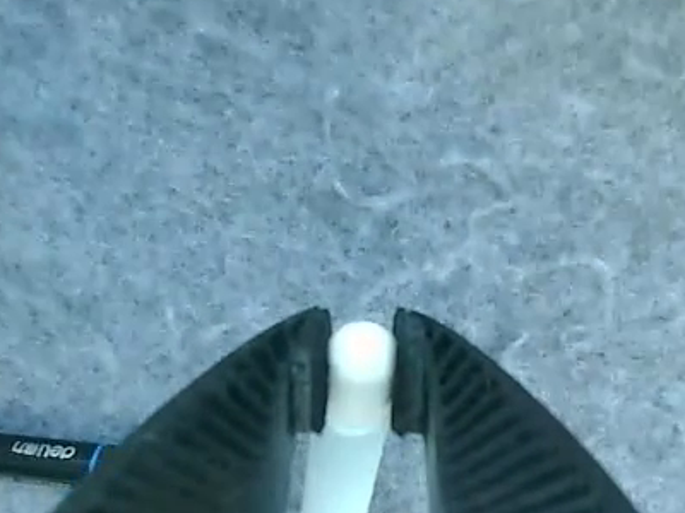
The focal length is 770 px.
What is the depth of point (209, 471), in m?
0.091
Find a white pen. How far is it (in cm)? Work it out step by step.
Pixel: (333, 476)
Opposite edges: (308, 453), (378, 468)
Span in pixels = sqrt((378 - 308)^2 + (468 - 453)^2) = 72 px
Actual span ≈ 1.3 cm
Distance from the camera = focal length * actual span / span in pixels = 770 * 1.3 / 72 = 13.9 cm
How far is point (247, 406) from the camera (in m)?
0.105
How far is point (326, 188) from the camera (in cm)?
17.7
